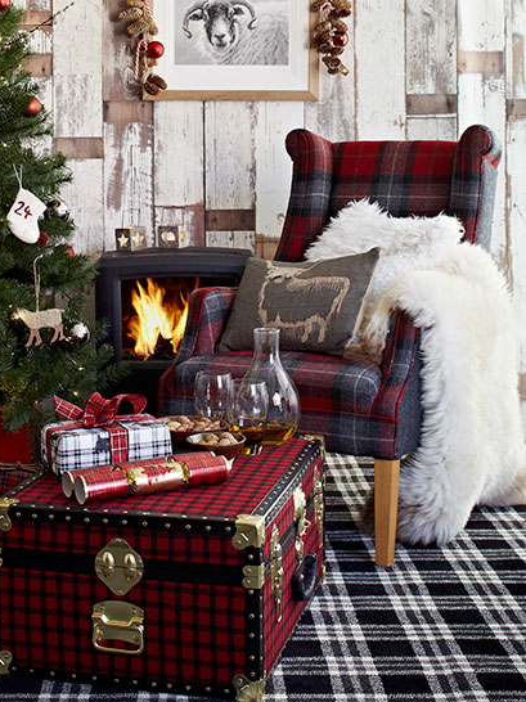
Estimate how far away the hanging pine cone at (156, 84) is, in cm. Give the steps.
Edge pixels: (142, 84), (167, 84)
Real size ≈ 9.7 cm
Size in pixels = 167 - 142 = 25 px
Focal length ≈ 890 px
Distance = focal length × real size / size in pixels = 890 × 9.7 / 25 = 345.3 cm
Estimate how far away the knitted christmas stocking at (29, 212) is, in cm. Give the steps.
Edge pixels: (36, 196), (17, 238)
Real size ≈ 13.9 cm
Size in pixels = √((36 - 17)² + (238 - 196)²) = 46 px
Distance = focal length × real size / size in pixels = 890 × 13.9 / 46 = 268.9 cm
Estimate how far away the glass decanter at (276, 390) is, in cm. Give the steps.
Edge pixels: (254, 329), (286, 440)
Real size ≈ 26.0 cm
Size in pixels = √((286 - 254)² + (440 - 329)²) = 116 px
Distance = focal length × real size / size in pixels = 890 × 26.0 / 116 = 199.5 cm
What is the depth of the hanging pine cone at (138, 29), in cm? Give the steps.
Edge pixels: (127, 33), (147, 23)
Real size ≈ 8.9 cm
Size in pixels = √((147 - 127)² + (33 - 23)²) = 22 px
Distance = focal length × real size / size in pixels = 890 × 8.9 / 22 = 360.0 cm
